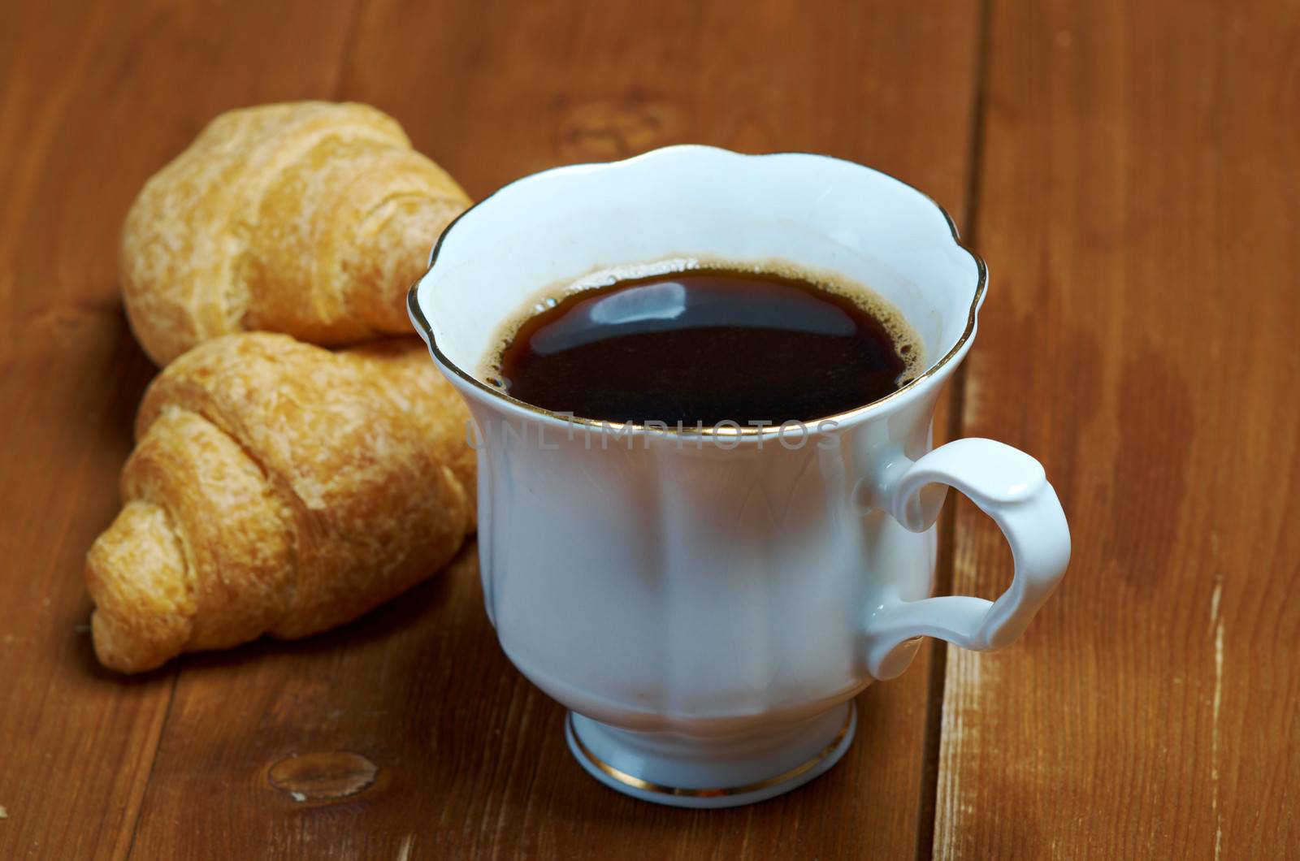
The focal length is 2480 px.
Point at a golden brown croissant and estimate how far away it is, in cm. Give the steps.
Pixel: (279, 495)
Opposite edges: (94, 601), (458, 395)
Size in pixels = √((458 − 94)² + (601 − 395)²) = 418 px
True size ≈ 7.0 cm
Depth = focal length × true size ÷ size in pixels = 2480 × 7.0 ÷ 418 = 41.5 cm
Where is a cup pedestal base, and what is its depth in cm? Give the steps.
Pixel: (710, 759)
Opposite edges: (582, 765), (842, 754)
Size in pixels = √((842 − 582)² + (765 − 754)²) = 260 px
True size ≈ 4.1 cm
Depth = focal length × true size ÷ size in pixels = 2480 × 4.1 ÷ 260 = 39.1 cm
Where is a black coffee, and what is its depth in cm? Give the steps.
Pixel: (708, 352)
Opposite edges: (500, 355), (914, 348)
Size in pixels = √((914 − 500)² + (355 − 348)²) = 414 px
True size ≈ 6.4 cm
Depth = focal length × true size ÷ size in pixels = 2480 × 6.4 ÷ 414 = 38.3 cm
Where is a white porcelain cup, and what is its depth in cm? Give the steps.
Pixel: (727, 521)
Opposite edges: (654, 151), (790, 785)
Size in pixels = √((790 − 654)² + (785 − 151)²) = 648 px
True size ≈ 9.7 cm
Depth = focal length × true size ÷ size in pixels = 2480 × 9.7 ÷ 648 = 37.1 cm
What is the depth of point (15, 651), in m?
0.42
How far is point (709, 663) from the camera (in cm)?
36.7
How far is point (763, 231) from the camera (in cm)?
40.7
